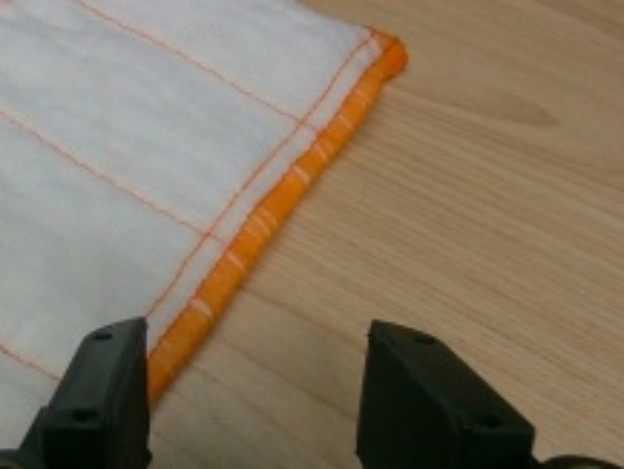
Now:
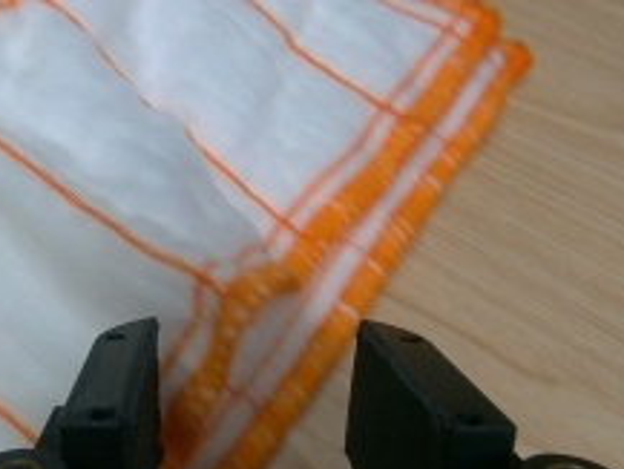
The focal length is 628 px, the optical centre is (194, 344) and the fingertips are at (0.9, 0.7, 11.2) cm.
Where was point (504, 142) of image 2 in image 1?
[384, 133]
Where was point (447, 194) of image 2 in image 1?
[316, 185]
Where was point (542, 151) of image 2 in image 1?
[421, 140]
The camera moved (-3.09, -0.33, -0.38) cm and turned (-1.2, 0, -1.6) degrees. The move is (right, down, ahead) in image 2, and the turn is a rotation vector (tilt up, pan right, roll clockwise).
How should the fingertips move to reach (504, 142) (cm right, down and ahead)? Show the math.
Match in image 1: (384, 133)
Lens distortion: small
Without the rotation = (384, 133) rotated by (1.2, 0, 1.6) degrees = (391, 124)
Parallax in x = 391 - 504 = -113 px
Pixels from centre = 391 - 194 = 197 px
Depth = (focal length * move right - pixels from centre * move ahead) / parallax = (628 * (-3.09) - 197 * (-0.38)) / (-113) = (-1940.52 - (-74.86)) / (-113) = -1865.66 / (-113) = 16.5 cm
Right of the camera = (x - centre x) * depth / focal length = (504 - 194) * 16.5 / 628 = 8.1 cm
Down from the camera = (y - centre y) * depth / focal length = (142 - 344) * 16.5 / 628 = -5.3 cm
Offset = (right, down, depth) - fingertips = (8.1, -5.3, 16.5) - (0.9, 0.7, 11.2) = (7.2, -6.0, 5.3) cm
Between the fingers? no
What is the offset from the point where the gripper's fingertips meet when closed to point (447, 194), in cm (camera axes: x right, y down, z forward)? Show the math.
Match in image 1: (316, 185)
Lens distortion: small
Without the rotation = (316, 185) rotated by (1.2, 0, 1.6) degrees = (321, 174)
Parallax in x = 321 - 447 = -126 px
Pixels from centre = 321 - 194 = 127 px
Depth = (focal length * move right - pixels from centre * move ahead) / parallax = (628 * (-3.09) - 127 * (-0.38)) / (-126) = (-1940.52 - (-48.26)) / (-126) = -1892.26 / (-126) = 15.0 cm
Right of the camera = (x - centre x) * depth / focal length = (447 - 194) * 15.0 / 628 = 6.0 cm
Down from the camera = (y - centre y) * depth / focal length = (194 - 344) * 15.0 / 628 = -3.6 cm
Offset = (right, down, depth) - fingertips = (6.0, -3.6, 15.0) - (0.9, 0.7, 11.2) = (5.1, -4.3, 3.8) cm
Between the fingers? no
